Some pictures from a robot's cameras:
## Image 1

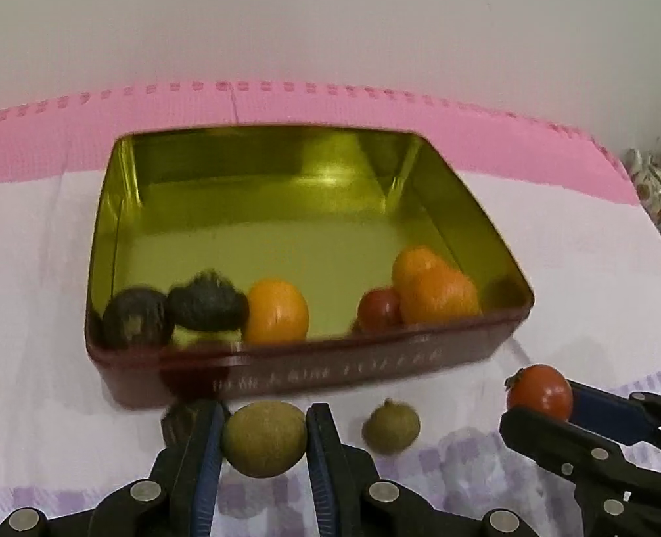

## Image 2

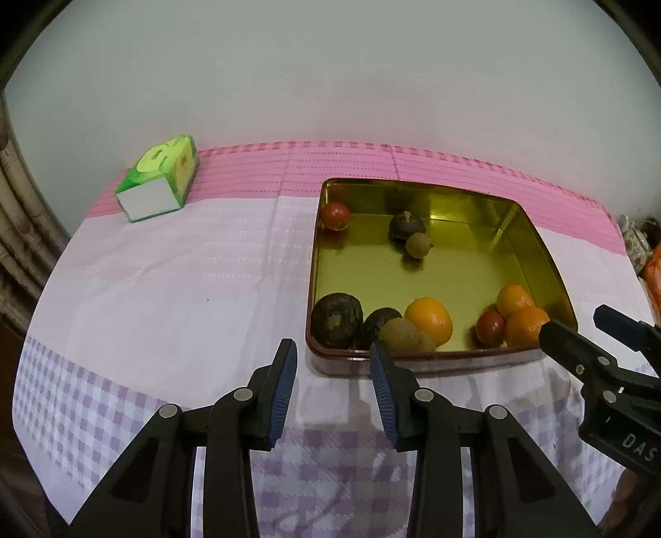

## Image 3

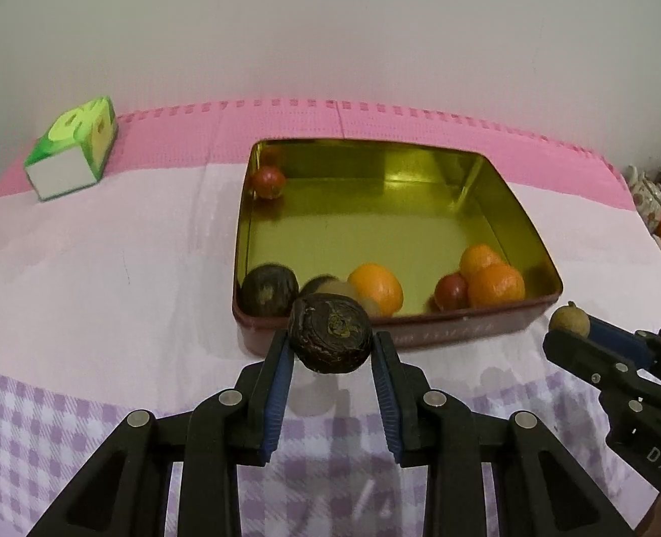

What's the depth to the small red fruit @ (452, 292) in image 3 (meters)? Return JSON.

{"value_m": 0.209}

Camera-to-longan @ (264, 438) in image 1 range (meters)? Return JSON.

{"value_m": 0.100}

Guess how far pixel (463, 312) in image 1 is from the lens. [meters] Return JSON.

{"value_m": 0.194}

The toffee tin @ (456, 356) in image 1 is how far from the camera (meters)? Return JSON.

{"value_m": 0.219}

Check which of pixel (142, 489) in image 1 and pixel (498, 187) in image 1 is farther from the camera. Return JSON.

{"value": "pixel (498, 187) in image 1"}

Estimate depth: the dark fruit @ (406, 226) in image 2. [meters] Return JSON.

{"value_m": 0.241}

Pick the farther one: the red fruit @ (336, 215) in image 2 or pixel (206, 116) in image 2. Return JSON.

{"value": "pixel (206, 116) in image 2"}

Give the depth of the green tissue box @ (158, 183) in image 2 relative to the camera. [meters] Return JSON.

{"value_m": 0.253}

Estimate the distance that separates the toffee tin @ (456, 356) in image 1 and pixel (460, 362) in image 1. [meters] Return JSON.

{"value_m": 0.013}

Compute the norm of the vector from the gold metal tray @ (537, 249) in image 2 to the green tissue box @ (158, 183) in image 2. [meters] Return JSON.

{"value_m": 0.454}

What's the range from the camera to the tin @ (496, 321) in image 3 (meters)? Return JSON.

{"value_m": 0.189}

